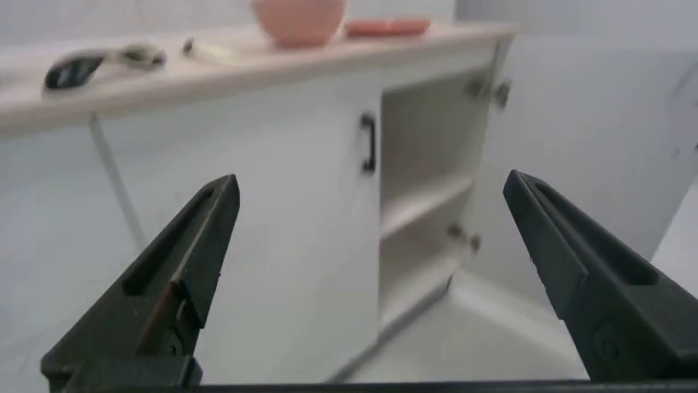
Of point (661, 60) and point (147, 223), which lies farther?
point (661, 60)

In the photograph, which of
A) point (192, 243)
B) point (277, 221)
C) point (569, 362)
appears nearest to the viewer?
point (192, 243)

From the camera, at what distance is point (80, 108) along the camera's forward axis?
0.33 m

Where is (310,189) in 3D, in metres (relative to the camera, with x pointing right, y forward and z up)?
(-0.056, 0.555, 0.016)

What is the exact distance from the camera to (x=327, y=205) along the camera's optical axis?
1.949 feet

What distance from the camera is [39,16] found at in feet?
2.29

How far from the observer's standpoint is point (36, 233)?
0.35 meters

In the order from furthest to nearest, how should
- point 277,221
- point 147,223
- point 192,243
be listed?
point 277,221 → point 147,223 → point 192,243

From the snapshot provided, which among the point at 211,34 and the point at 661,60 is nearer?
the point at 661,60

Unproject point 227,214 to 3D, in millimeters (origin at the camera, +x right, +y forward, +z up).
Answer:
(-39, 117, -5)

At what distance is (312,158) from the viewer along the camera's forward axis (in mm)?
535

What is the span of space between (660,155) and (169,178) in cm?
84.2

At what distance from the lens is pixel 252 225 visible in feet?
1.67

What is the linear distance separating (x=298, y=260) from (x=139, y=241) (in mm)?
249

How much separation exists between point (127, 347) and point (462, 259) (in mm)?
1078

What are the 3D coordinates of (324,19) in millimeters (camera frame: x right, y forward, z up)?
(-31, 511, 260)

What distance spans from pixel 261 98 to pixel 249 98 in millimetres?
16

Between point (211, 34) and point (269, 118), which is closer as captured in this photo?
point (269, 118)

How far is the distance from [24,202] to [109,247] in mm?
90

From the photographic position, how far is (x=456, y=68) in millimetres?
672

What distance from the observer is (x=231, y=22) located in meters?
0.93

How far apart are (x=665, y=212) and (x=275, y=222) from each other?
2.468ft

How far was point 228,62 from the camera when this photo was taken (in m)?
0.42
